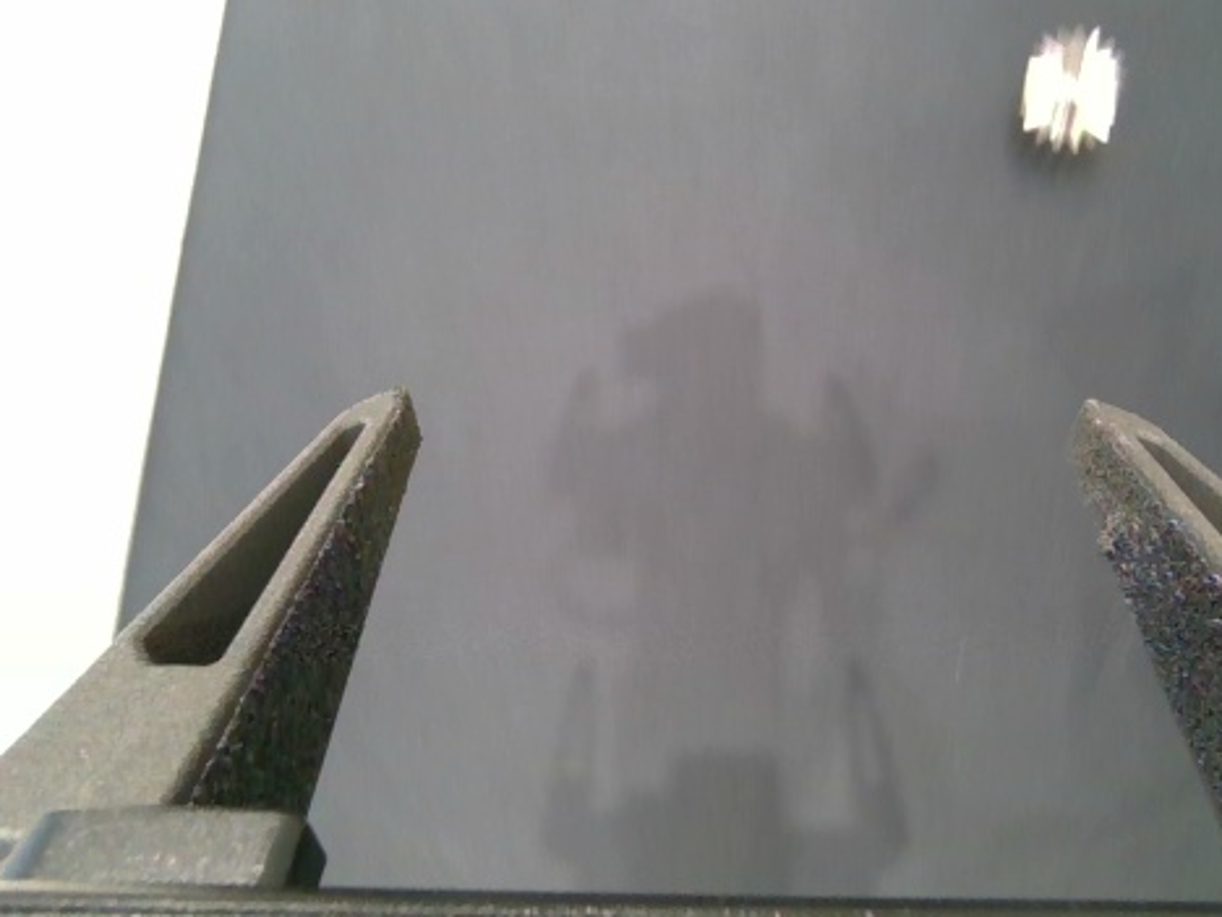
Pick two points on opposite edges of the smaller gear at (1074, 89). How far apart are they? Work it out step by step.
Real size ≈ 4.1 cm
Edge pixels: (1024, 82), (1117, 95)
Apparent size = √((1117 − 1024)² + (95 − 82)²) = 94 px
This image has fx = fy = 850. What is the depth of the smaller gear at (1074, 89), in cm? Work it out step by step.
Depth = focal length × real size ÷ apparent size = 850 × 4.1 ÷ 94 = 37.1 cm
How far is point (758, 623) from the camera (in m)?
0.346
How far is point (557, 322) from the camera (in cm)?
38.9
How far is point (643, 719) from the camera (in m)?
0.338
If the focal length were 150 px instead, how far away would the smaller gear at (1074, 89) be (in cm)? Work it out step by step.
Depth = focal length × real size ÷ apparent size = 150 × 4.1 ÷ 94 = 6.5 cm
